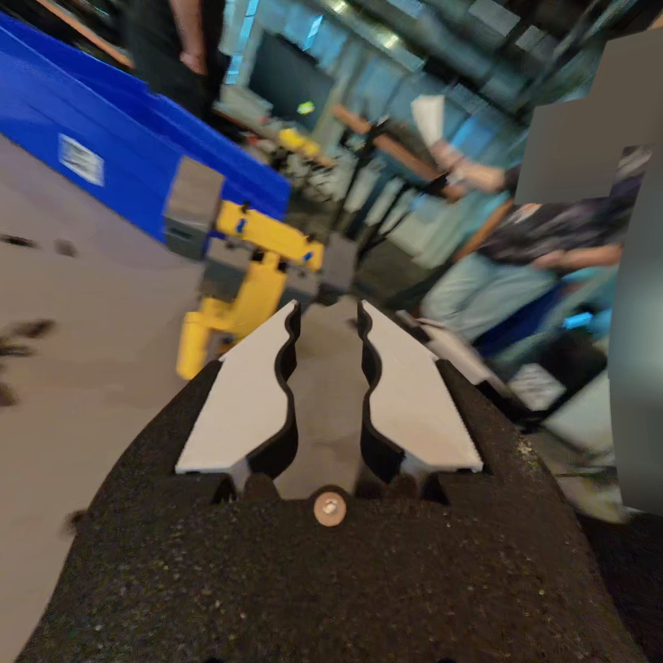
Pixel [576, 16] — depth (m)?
2.74 metres from the camera.

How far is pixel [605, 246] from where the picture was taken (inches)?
Looks like 45 inches.

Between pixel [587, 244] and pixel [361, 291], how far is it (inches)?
About 70 inches.

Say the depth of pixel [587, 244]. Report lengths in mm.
That's 1180 millimetres.

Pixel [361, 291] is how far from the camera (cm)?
The camera is 278 centimetres from pixel [361, 291].

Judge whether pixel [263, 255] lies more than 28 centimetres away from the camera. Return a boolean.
False

